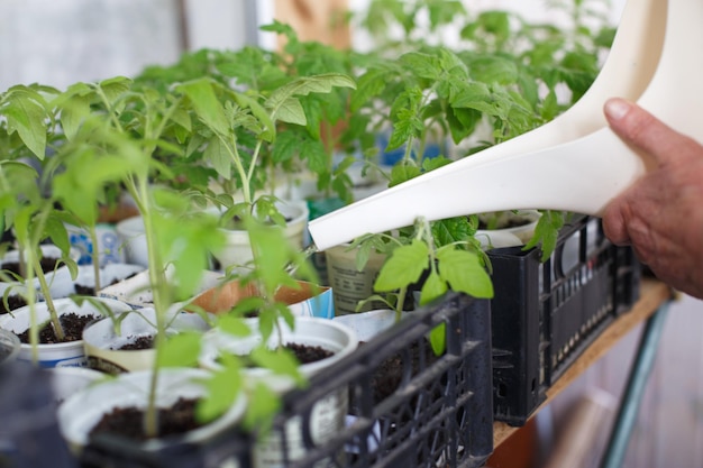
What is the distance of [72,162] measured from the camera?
0.53 metres

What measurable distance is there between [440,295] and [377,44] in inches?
66.3

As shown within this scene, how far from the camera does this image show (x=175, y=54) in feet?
6.84

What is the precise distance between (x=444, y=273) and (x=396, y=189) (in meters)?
0.11

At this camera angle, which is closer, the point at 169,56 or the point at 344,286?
the point at 344,286

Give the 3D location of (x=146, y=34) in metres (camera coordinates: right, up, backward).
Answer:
(-0.52, 0.51, -1.98)

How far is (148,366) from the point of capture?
700mm

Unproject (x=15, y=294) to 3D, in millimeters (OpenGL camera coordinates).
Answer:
(-425, -77, -991)

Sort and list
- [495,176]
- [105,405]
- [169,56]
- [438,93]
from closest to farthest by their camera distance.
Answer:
1. [105,405]
2. [495,176]
3. [438,93]
4. [169,56]

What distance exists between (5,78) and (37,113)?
956mm

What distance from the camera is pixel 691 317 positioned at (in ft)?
6.86

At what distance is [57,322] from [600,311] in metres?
0.76

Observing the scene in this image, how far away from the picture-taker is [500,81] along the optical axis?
1.09 m

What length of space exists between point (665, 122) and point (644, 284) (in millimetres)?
701

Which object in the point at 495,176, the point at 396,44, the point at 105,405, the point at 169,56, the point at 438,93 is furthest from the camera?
the point at 169,56

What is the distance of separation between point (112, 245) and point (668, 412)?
1.63m

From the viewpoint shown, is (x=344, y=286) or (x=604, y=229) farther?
(x=344, y=286)

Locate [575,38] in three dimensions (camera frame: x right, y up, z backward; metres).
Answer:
(0.50, 0.44, -1.75)

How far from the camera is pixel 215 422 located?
1.71 ft

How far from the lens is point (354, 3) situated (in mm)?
2445

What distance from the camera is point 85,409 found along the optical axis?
576mm

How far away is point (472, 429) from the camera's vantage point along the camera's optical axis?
77cm

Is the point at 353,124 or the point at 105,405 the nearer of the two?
the point at 105,405
